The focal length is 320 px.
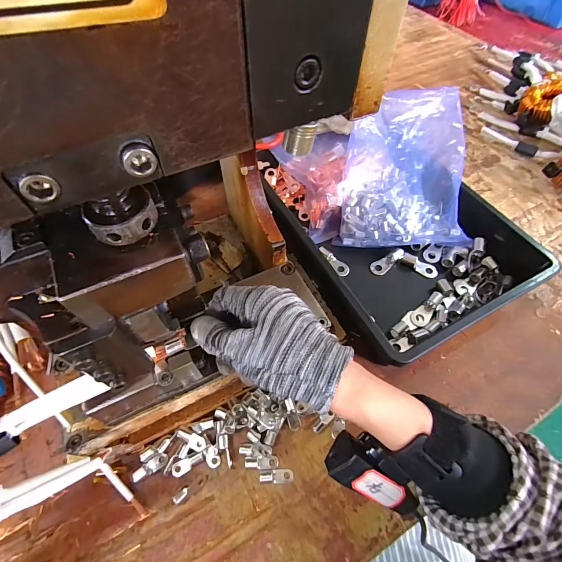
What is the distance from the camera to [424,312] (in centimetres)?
40.2

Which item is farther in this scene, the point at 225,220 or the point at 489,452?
the point at 225,220

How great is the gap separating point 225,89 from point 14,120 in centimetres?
6.1

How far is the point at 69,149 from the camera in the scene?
101 millimetres

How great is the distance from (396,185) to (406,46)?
21.65 inches

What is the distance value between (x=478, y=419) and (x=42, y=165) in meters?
0.314

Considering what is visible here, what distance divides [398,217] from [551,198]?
0.281 metres

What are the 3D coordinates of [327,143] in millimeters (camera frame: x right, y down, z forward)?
(72, -212, 499)

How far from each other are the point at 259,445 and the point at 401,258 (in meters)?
0.293

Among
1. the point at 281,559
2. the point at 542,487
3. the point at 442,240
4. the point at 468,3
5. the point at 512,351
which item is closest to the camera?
the point at 542,487

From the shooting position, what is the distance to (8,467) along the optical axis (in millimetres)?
318

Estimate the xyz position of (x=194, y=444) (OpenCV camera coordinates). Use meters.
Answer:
(-0.087, 0.163, 0.322)

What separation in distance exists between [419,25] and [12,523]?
1200mm

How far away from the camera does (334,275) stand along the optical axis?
36.6 cm

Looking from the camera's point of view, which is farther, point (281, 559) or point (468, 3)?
point (468, 3)

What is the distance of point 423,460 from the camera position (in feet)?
0.682

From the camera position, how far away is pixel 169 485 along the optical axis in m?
0.311

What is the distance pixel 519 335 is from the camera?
15.52 inches

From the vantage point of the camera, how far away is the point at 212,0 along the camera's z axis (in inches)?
3.44

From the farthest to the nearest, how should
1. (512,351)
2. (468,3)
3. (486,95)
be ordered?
(468,3)
(486,95)
(512,351)

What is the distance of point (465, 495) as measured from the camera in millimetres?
207

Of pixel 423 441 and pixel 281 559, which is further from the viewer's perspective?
pixel 281 559

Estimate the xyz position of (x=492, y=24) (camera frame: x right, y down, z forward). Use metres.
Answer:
(0.569, -0.691, 0.872)
